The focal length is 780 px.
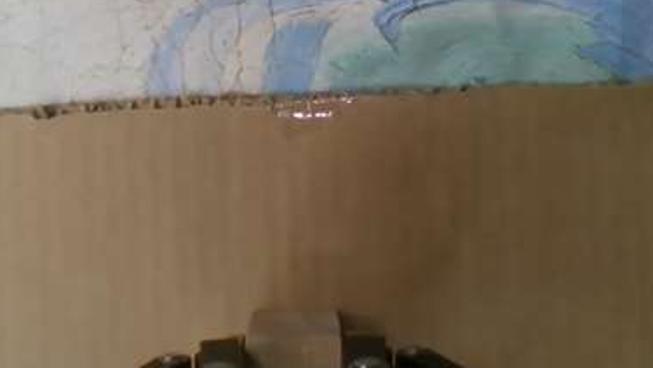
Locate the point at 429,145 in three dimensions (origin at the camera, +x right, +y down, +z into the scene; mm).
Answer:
(38, -14, 292)

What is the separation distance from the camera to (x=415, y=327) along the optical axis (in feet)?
0.981

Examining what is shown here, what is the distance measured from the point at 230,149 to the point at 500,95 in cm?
10.2

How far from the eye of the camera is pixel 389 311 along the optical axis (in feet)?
0.979

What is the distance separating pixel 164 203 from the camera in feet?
0.962

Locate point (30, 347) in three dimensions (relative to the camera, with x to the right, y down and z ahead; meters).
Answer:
(-0.111, 0.061, 0.298)

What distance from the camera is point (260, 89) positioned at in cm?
29.3

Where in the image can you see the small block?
(293, 344)

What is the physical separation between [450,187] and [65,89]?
0.149 meters

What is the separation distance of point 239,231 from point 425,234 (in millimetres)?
69

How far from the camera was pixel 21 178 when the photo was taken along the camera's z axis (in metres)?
0.292

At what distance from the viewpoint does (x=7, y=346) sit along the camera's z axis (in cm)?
29.8

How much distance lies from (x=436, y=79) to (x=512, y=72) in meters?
0.029

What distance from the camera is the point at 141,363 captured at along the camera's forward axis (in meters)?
0.299

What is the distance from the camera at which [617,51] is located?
0.960 ft
